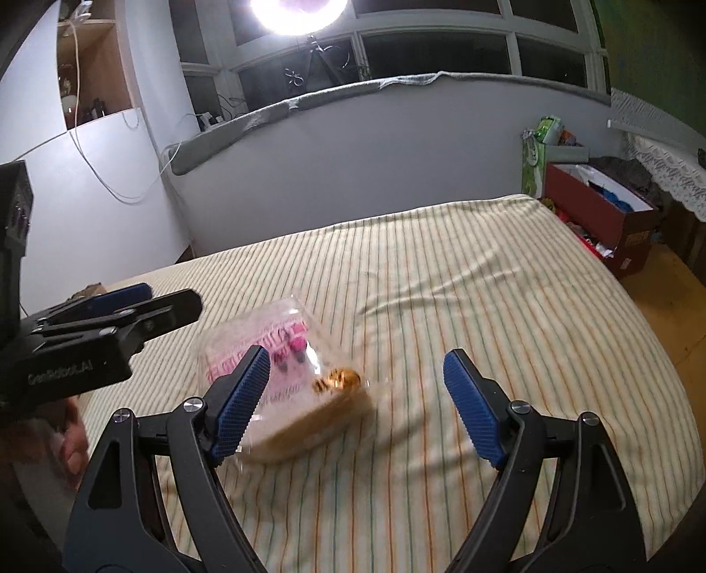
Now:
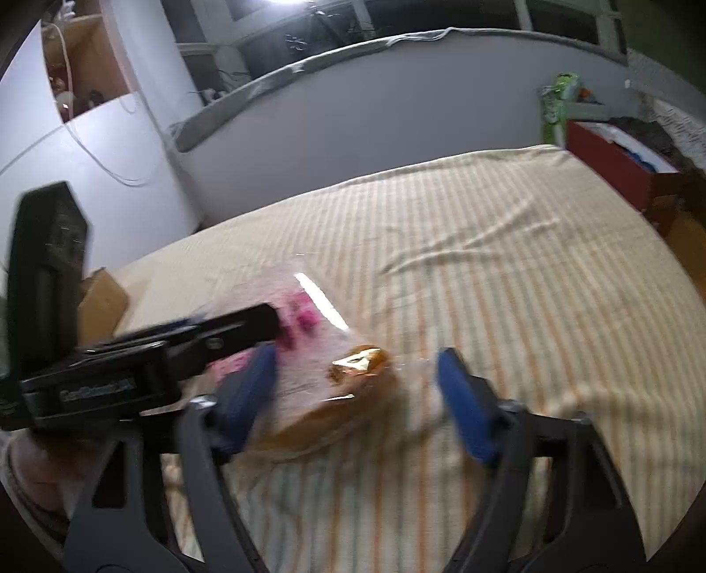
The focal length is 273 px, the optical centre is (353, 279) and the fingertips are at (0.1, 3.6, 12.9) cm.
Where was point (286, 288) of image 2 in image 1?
[279, 323]
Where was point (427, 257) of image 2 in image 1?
[400, 301]
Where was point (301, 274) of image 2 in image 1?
[292, 311]
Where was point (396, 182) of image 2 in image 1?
[376, 230]
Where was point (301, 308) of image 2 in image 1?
[290, 337]
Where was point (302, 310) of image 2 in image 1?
[291, 339]
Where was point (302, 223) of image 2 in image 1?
[290, 263]
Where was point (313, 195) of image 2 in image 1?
[300, 237]
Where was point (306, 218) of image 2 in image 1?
[293, 259]
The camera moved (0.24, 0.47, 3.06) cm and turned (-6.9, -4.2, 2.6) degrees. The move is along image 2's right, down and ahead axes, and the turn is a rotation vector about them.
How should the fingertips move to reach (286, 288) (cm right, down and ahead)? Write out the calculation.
Match in image 1: (279, 323)
Lens distortion: small
Corrected for the turn = (279, 323) rotated by (6.9, 4.2, -2.6) degrees = (302, 292)
Parallax in x = 302 - 286 = 16 px
Pixels from centre = 302 - 353 = -51 px
Depth = (focal length * move right - pixels from centre * move ahead) / parallax = (273 * 0.24 - (-51) * 3.06) / 16 = (65.52 - (-156.06)) / 16 = 221.58 / 16 = 13.8 cm
Right of the camera = (x - centre x) * depth / focal length = (286 - 353) * 13.8 / 273 = -3.4 cm
Down from the camera = (y - centre y) * depth / focal length = (288 - 279) * 13.8 / 273 = 0.5 cm
From the fingertips = (right, down, depth) - fingertips = (-3.4, 0.5, 13.8) - (0.1, 3.6, 12.9) = (-3.5, -3.1, 0.9) cm
Between the fingers? no
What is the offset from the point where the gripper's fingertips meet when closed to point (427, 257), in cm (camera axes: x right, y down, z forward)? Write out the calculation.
Match in image 1: (400, 301)
Lens distortion: small
Corrected for the turn = (400, 301) rotated by (6.9, 4.2, -2.6) degrees = (421, 266)
Parallax in y = 266 - 257 = 9 px, too small to triangulate
Depth ~ 17.2 cm
Right of the camera = (x - centre x) * depth / focal length = (427 - 353) * 17.2 / 273 = 4.7 cm
Down from the camera = (y - centre y) * depth / focal length = (257 - 279) * 17.2 / 273 = -1.4 cm
From the fingertips = (right, down, depth) - fingertips = (4.7, -1.4, 17.2) - (0.1, 3.6, 12.9) = (4.6, -5.0, 4.3) cm
Between the fingers? no
